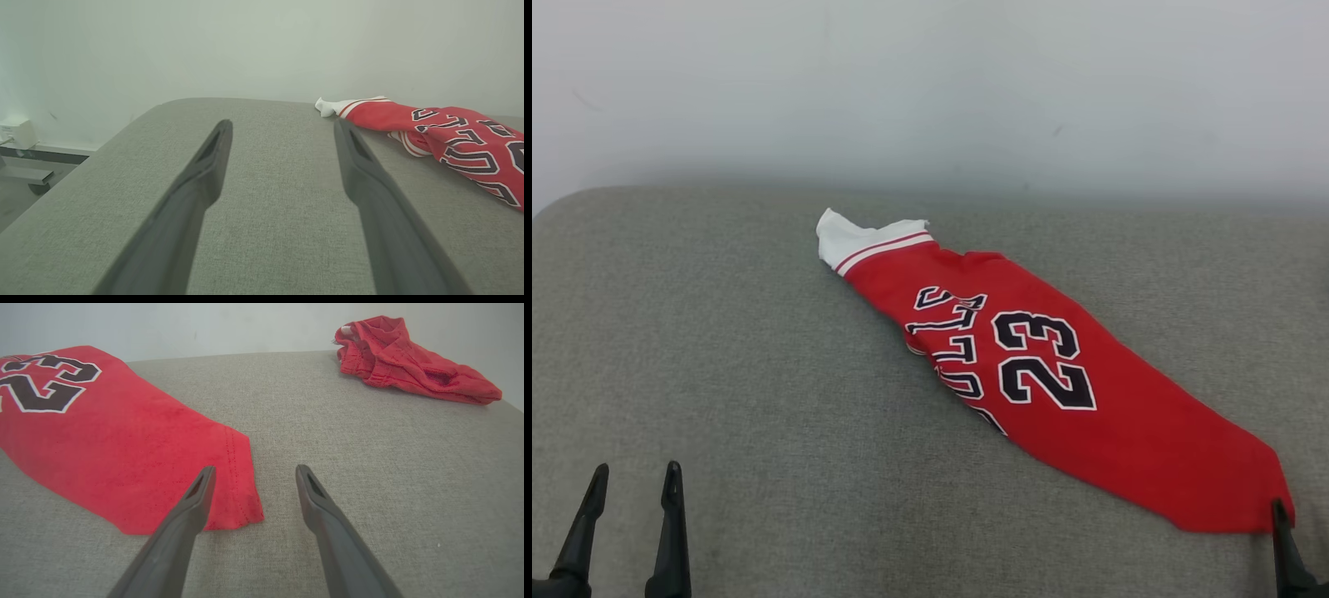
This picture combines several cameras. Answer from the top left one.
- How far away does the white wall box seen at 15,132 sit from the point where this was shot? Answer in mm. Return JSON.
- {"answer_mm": 734}
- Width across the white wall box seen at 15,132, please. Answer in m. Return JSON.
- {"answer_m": 0.093}
